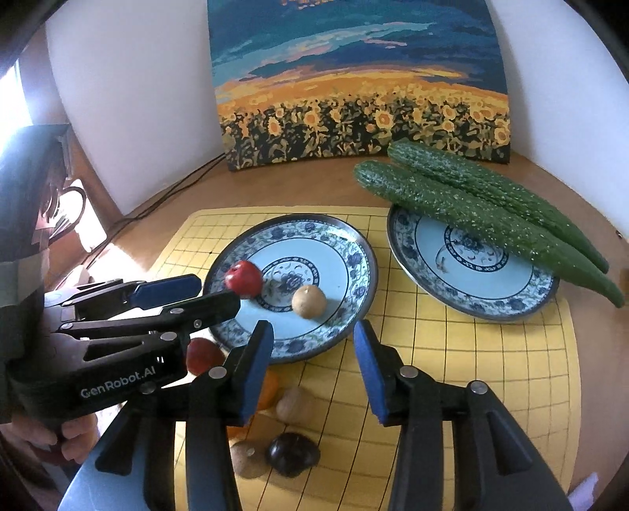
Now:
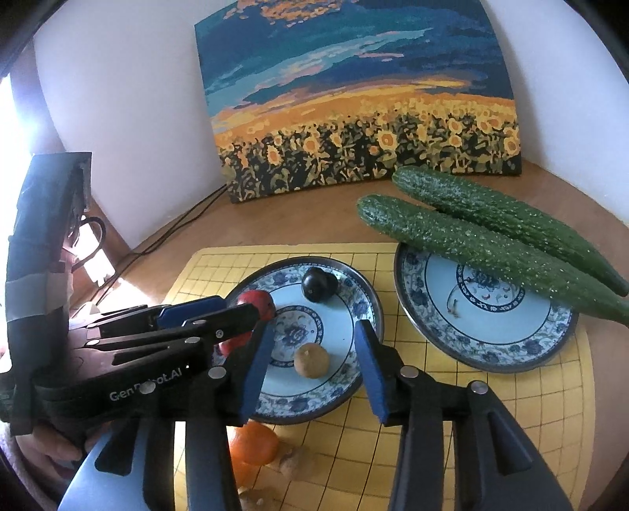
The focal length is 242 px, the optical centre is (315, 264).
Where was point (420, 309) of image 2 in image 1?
[411, 261]
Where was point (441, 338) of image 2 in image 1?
[431, 286]
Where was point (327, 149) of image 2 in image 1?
[326, 124]
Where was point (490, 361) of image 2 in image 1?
[477, 310]
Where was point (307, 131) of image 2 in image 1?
[309, 106]
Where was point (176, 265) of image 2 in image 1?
[171, 226]
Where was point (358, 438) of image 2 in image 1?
[354, 379]
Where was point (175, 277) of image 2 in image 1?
[170, 237]
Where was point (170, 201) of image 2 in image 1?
[167, 168]
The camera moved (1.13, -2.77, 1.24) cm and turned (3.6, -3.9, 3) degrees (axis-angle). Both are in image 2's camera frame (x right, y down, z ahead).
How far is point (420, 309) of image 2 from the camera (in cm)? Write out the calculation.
Match in image 1: (411, 261)
Lens distortion: too large to triangulate
Depth: about 16.1 cm
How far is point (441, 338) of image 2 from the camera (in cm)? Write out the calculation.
Match in image 1: (431, 286)
Lens distortion: too large to triangulate
Depth: about 13.7 cm
